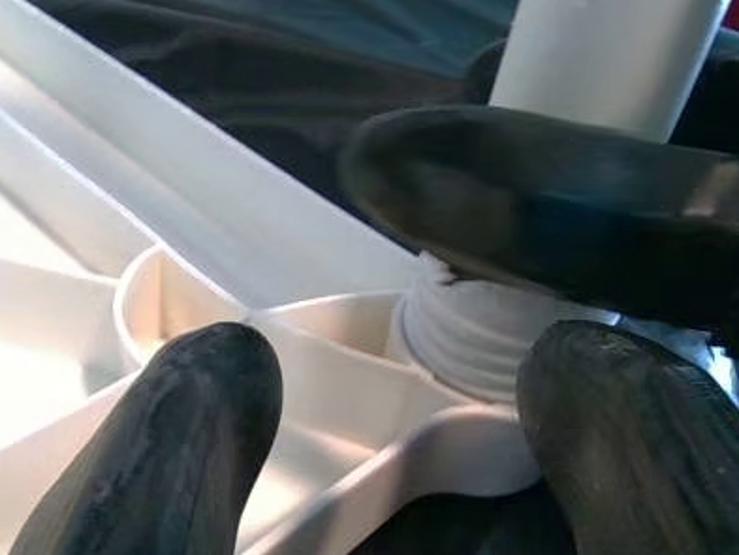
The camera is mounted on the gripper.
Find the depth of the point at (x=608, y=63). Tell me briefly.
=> The camera is separated from the point at (x=608, y=63) by 12.7 centimeters.
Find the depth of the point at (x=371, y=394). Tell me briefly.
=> The camera is separated from the point at (x=371, y=394) by 14.9 centimeters.
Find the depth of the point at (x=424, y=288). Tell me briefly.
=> The camera is separated from the point at (x=424, y=288) by 14.9 centimeters.
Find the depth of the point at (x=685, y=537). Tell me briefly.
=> The camera is separated from the point at (x=685, y=537) by 6.3 centimeters.
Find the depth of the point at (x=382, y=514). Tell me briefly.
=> The camera is separated from the point at (x=382, y=514) by 14.1 centimeters.
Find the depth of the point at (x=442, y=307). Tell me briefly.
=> The camera is separated from the point at (x=442, y=307) by 14.5 centimeters.
